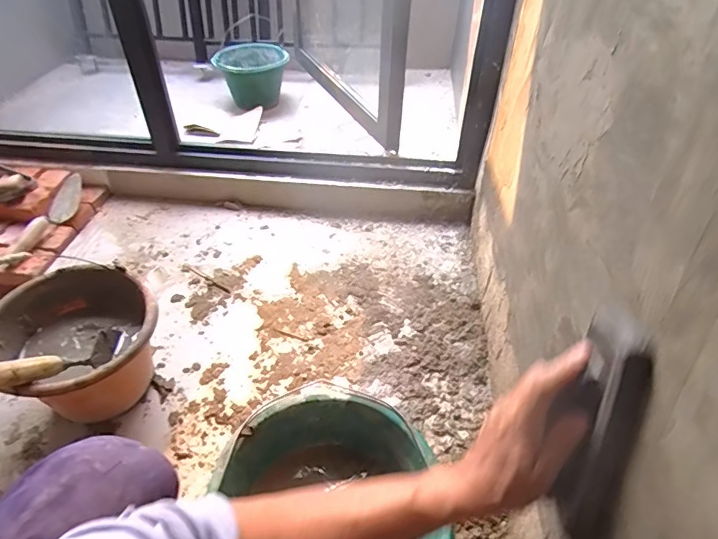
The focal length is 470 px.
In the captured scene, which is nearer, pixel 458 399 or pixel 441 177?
pixel 458 399

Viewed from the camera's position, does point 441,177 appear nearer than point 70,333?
No

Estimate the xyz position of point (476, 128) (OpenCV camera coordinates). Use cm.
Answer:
(26.4, -31.7, 105.9)

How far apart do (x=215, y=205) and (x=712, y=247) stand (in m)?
1.093

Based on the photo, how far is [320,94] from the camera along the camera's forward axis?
1.990 m

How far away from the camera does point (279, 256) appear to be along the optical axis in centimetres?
106.4

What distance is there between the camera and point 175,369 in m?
0.830

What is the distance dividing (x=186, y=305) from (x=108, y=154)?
49.7 cm

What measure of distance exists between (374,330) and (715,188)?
2.210 ft

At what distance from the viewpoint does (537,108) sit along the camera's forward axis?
2.206 ft

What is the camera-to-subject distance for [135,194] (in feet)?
3.862

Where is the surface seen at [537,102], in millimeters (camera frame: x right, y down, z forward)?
(253, -238, 674)

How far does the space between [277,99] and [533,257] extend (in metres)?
1.436

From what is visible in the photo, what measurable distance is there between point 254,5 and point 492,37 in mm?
1328

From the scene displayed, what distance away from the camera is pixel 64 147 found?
114.2 cm

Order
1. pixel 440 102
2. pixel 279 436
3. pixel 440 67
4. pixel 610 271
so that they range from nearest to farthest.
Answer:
pixel 610 271
pixel 279 436
pixel 440 102
pixel 440 67

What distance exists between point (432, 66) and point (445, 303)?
60.03 inches

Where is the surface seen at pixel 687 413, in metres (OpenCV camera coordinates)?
(0.201, 0.088, 0.292)

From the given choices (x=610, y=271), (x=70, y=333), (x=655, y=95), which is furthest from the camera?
(x=70, y=333)

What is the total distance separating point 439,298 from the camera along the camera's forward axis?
3.196 feet

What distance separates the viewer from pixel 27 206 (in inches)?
40.98

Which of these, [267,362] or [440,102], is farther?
[440,102]

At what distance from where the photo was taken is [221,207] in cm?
119.6
